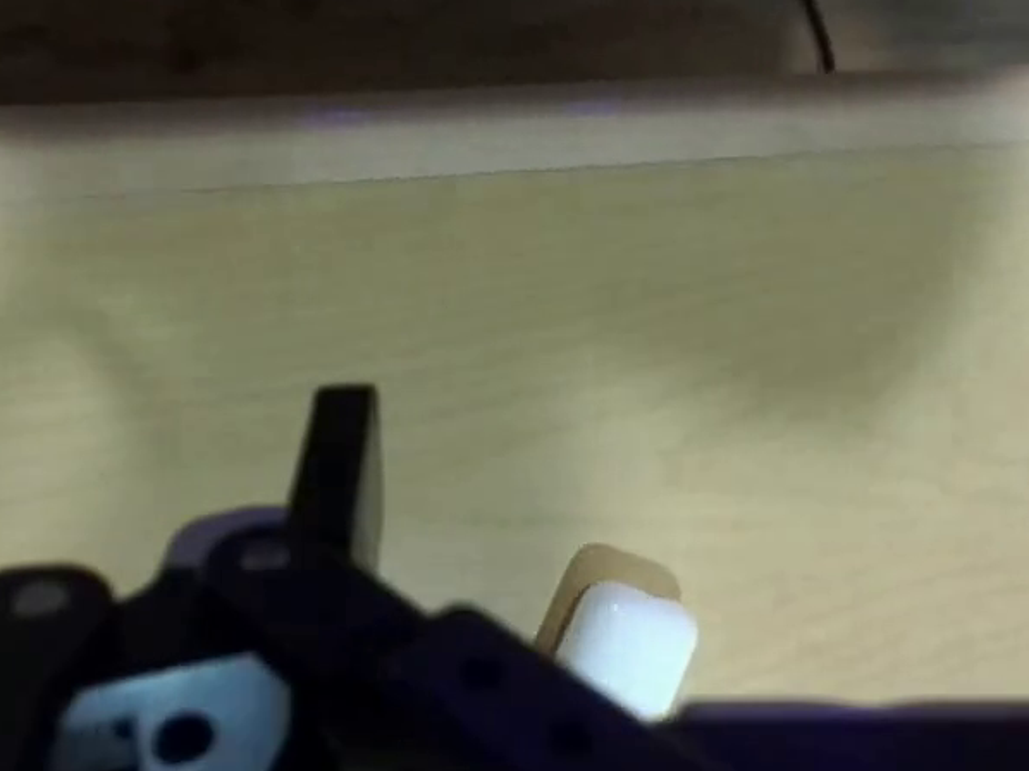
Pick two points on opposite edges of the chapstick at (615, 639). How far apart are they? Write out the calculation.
Physical size ≈ 4.2 cm
Edge pixels: (570, 619), (686, 672)
Size in pixels = √((686 − 570)² + (672 − 619)²) = 128 px
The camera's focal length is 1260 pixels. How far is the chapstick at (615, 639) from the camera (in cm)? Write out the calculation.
Distance from the camera = focal length × physical size / size in pixels = 1260 × 4.2 / 128 = 41.3 cm
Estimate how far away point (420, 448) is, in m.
0.410
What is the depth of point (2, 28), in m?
1.113
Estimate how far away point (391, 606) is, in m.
0.105
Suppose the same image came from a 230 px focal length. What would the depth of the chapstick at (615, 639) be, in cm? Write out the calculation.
Distance from the camera = focal length × physical size / size in pixels = 230 × 4.2 / 128 = 7.5 cm
